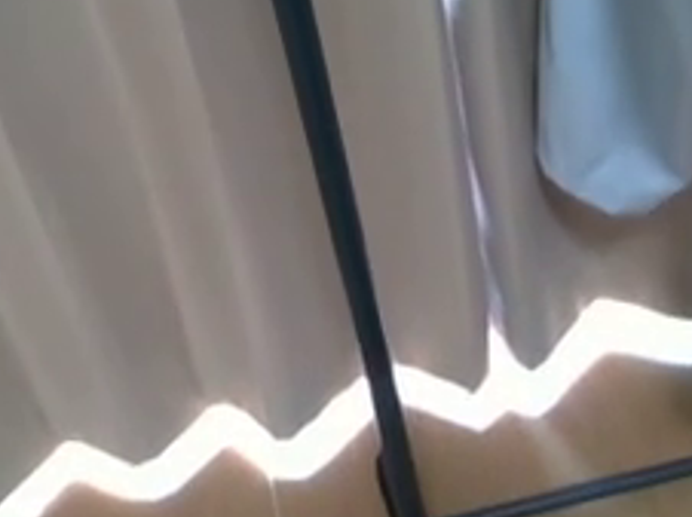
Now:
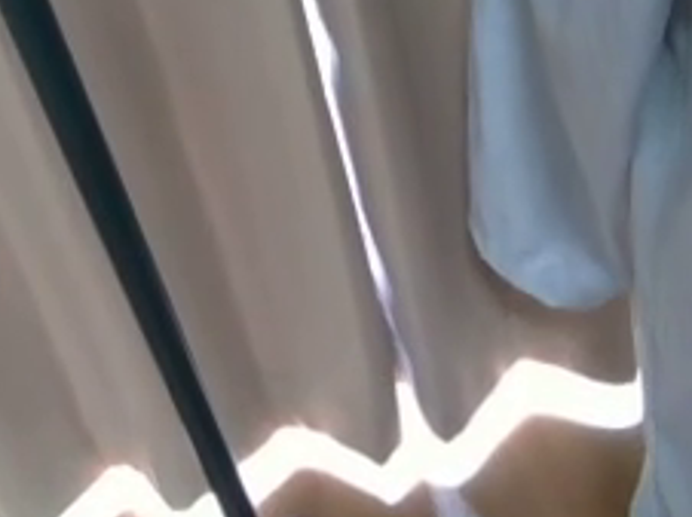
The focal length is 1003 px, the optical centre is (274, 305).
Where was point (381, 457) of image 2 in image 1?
[472, 385]
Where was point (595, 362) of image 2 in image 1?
[669, 295]
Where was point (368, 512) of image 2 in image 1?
[459, 440]
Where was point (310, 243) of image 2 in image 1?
[428, 168]
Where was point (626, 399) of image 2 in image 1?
out of view
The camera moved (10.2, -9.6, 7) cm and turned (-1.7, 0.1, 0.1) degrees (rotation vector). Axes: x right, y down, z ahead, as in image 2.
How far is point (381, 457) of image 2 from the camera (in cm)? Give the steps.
Same point in image 1: (472, 385)
Lens distortion: small
Corrected for the turn = (472, 385) rotated by (1.7, -0.1, -0.1) degrees = (470, 355)
Disparity in y = 355 - 457 = -102 px
Pixels from centre = 355 - 305 = 50 px
Depth = (focal length * move down - pixels from centre * move ahead) / disparity = (1003 * (-9.6) - 50 * 7) / (-102) = (-9628.8 - 350) / (-102) = -9978.8 / (-102) = 97.8 cm
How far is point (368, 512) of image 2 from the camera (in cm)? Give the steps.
Same point in image 1: (459, 440)
Lens distortion: small
Corrected for the turn = (459, 440) rotated by (1.7, -0.1, -0.1) degrees = (457, 409)
Disparity in y = 409 - 512 = -103 px
Pixels from centre = 409 - 305 = 104 px
Depth = (focal length * move down - pixels from centre * move ahead) / disparity = (1003 * (-9.6) - 104 * 7) / (-103) = (-9628.8 - 728) / (-103) = -10356.8 / (-103) = 100.6 cm
